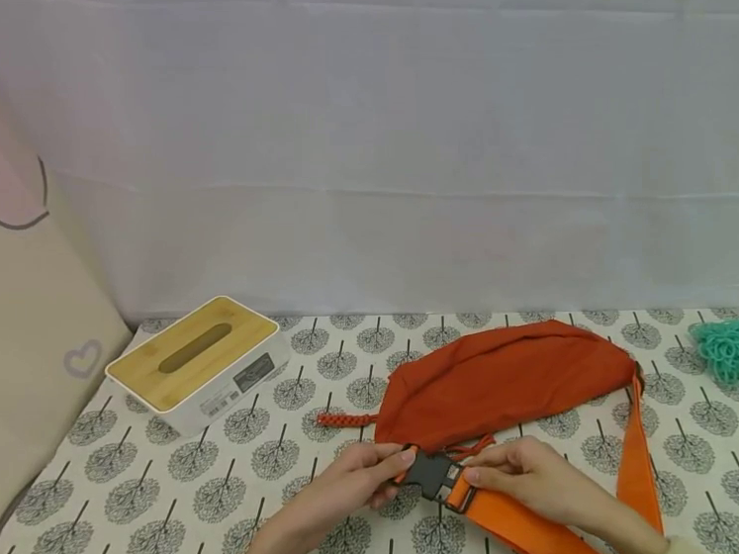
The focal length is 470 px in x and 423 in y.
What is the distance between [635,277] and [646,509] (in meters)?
0.312

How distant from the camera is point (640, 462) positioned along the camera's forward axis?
417 mm

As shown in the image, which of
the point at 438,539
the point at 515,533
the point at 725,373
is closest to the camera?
the point at 515,533

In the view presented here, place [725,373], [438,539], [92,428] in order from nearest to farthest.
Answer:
[438,539]
[725,373]
[92,428]

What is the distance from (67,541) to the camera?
491 mm

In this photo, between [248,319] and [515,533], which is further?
[248,319]

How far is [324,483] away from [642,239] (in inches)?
18.05

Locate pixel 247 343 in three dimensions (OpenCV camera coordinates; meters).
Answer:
(-0.137, 0.086, 0.575)

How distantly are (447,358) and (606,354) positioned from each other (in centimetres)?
19.2

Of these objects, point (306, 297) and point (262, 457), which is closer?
point (262, 457)

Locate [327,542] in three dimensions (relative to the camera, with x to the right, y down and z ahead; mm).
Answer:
(-38, 276, 444)

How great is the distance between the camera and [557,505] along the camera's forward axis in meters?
0.335

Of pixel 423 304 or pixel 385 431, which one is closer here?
pixel 385 431

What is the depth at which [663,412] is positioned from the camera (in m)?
0.476

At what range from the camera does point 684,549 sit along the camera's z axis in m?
0.286

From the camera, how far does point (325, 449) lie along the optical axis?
522mm

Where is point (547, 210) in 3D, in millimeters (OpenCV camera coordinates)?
(207, -86, 527)

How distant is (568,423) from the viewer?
49.0 centimetres

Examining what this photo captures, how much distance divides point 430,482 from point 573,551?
0.131 m

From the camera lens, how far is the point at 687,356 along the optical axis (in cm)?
52.7

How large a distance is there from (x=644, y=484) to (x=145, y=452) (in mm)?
519

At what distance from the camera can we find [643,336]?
1.847 ft

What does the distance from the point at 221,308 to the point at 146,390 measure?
0.454ft
